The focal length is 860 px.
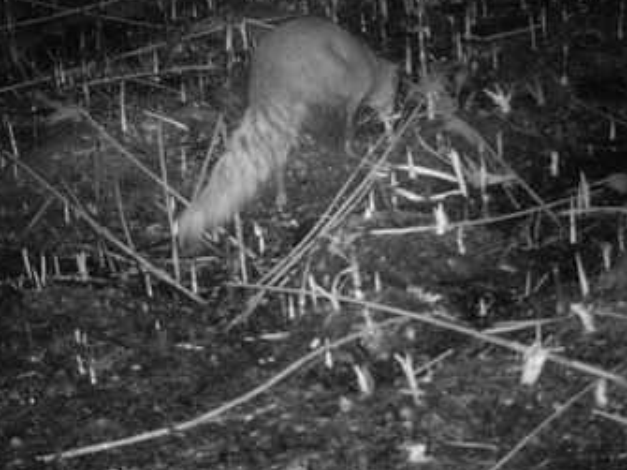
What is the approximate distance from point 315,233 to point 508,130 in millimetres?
1222

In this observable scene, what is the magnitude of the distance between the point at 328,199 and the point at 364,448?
1598mm

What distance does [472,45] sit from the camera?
4942 mm

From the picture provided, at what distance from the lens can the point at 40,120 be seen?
474 centimetres

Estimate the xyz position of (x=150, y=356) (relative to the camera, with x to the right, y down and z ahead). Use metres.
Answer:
(-0.58, 0.43, 3.07)

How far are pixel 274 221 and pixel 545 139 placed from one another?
4.41 feet

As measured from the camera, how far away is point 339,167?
415 centimetres

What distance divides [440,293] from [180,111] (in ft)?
6.86

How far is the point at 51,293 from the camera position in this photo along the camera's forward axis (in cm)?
341

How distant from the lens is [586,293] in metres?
3.02

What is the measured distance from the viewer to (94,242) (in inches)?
149

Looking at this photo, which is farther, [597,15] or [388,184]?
[597,15]

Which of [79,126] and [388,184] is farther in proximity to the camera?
[79,126]

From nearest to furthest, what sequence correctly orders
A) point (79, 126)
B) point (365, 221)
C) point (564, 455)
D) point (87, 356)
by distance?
point (564, 455) → point (87, 356) → point (365, 221) → point (79, 126)

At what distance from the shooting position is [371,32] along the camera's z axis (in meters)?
5.22

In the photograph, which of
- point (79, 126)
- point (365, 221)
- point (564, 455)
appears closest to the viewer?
point (564, 455)

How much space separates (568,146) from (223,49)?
7.19 feet

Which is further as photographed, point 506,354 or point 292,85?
point 292,85

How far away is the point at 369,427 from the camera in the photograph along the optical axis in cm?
264

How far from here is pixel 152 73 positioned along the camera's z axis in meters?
4.87

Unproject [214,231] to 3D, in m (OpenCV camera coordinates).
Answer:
(-0.43, -0.02, 3.76)

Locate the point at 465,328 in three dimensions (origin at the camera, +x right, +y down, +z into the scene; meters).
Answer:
(0.51, 0.31, 2.90)

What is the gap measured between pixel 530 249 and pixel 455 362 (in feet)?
2.40
